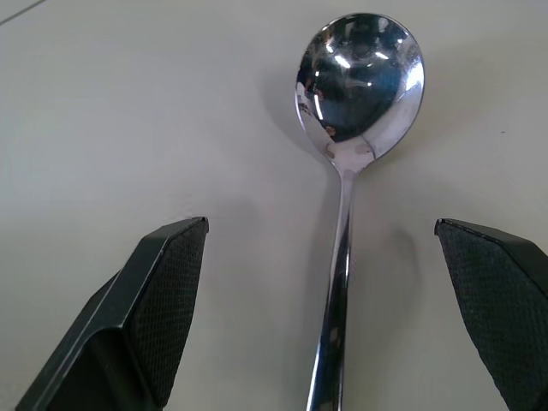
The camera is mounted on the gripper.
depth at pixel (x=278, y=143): 13.8 cm
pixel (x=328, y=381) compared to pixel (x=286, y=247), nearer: Pixel (x=328, y=381)
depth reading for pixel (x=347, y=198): 12.2 cm
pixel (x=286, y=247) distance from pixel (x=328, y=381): 4.4 cm
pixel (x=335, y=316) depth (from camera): 10.7 cm
